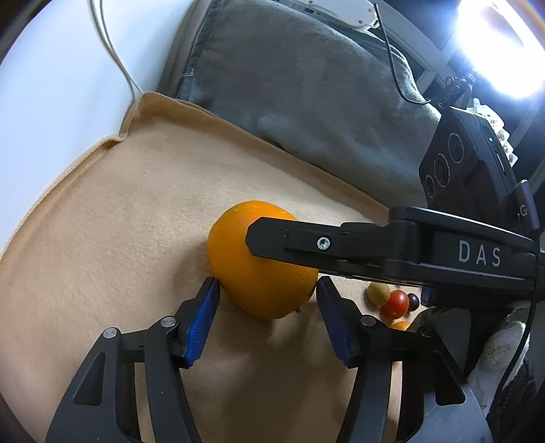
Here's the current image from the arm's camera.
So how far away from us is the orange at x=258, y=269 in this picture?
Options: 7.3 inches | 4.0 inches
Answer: 4.0 inches
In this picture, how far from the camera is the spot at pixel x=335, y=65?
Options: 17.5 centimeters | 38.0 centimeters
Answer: 17.5 centimeters
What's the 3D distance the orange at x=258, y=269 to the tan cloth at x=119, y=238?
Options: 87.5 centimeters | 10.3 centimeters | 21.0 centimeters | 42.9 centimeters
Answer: 10.3 centimeters
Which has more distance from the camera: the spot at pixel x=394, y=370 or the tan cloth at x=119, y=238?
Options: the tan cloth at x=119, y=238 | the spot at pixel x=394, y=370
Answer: the spot at pixel x=394, y=370
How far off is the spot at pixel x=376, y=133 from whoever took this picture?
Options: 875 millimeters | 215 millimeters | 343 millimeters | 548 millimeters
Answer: 215 millimeters
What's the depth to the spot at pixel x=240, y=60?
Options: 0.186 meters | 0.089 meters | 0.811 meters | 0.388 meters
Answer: 0.186 meters
